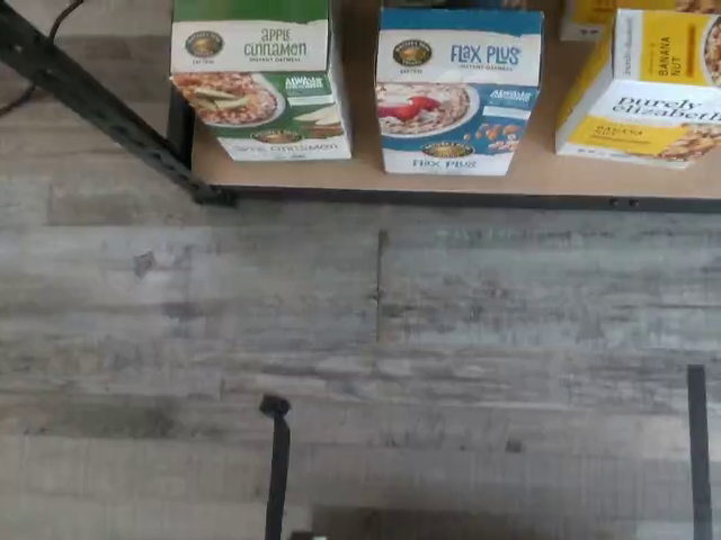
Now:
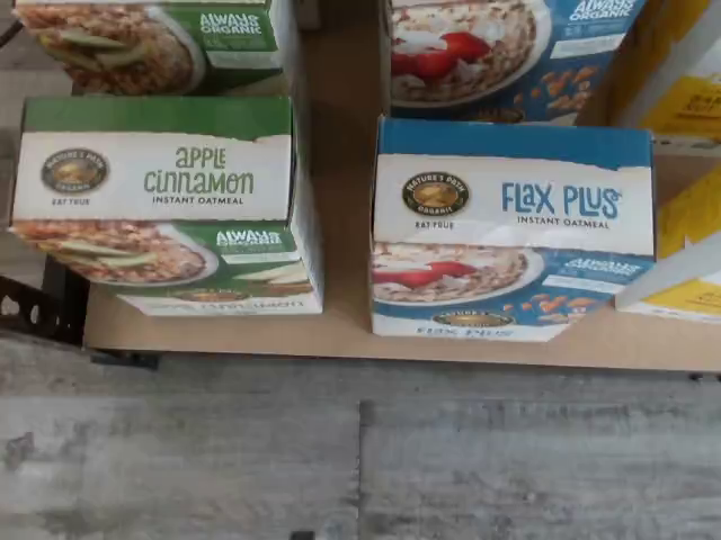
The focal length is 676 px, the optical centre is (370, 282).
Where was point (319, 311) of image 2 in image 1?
[348, 156]
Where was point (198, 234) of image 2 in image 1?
[275, 80]
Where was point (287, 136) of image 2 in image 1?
[326, 20]
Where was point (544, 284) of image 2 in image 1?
[484, 114]
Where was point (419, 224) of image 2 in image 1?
[402, 71]
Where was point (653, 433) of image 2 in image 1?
[588, 249]
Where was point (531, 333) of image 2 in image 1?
[488, 163]
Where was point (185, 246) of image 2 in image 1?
[266, 90]
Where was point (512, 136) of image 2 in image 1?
[458, 17]
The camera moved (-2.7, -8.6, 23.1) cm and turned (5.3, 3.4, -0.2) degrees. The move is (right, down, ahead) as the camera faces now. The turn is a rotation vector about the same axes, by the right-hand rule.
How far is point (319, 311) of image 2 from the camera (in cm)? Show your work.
Match in image 1: (348, 156)
Lens distortion: small
Without the rotation = (348, 156) rotated by (-5.3, -3.4, 0.2) degrees = (309, 219)
Shift in y = 219 - 311 = -92 px
Pixels from centre = 219 - 282 = -63 px
Depth = (focal length · move down - pixels from centre · move ahead) / shift = (676 · (-8.6) - (-63) · 23.1) / (-92) = (-5813.6 - (-1455.3)) / (-92) = -4358.3 / (-92) = 47.4 cm
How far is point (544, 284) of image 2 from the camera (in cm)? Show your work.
Match in image 1: (484, 114)
Lens distortion: small
Without the rotation = (484, 114) rotated by (-5.3, -3.4, 0.2) degrees = (442, 180)
Shift in y = 180 - 284 = -104 px
Pixels from centre = 180 - 282 = -102 px
Depth = (focal length · move down - pixels from centre · move ahead) / shift = (676 · (-8.6) - (-102) · 23.1) / (-104) = (-5813.6 - (-2356.2)) / (-104) = -3457.4 / (-104) = 33.2 cm
